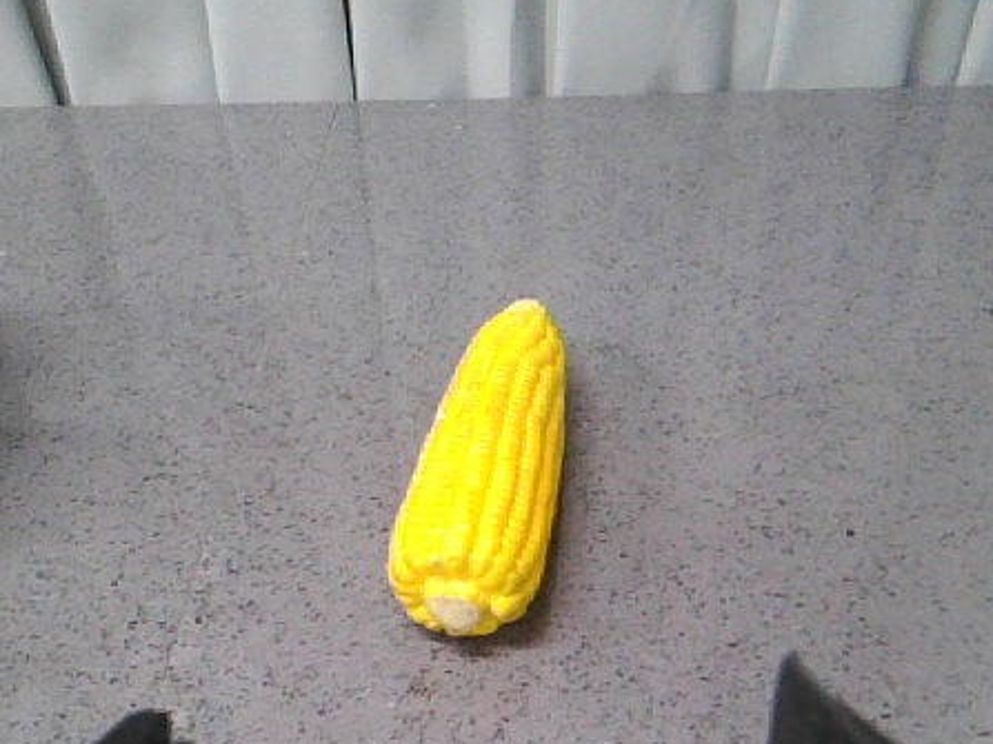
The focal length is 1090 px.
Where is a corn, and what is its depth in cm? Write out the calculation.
Location: (478, 505)
Edge pixels: (420, 454), (558, 479)
Size in pixels = sqrt((558 - 420)**2 + (479 - 454)**2) = 140 px
True size ~ 4.9 cm
Distance from the camera = focal length * true size / size in pixels = 1090 * 4.9 / 140 = 38.1 cm
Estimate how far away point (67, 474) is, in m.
0.442
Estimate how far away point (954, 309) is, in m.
0.508
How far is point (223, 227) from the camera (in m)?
0.599
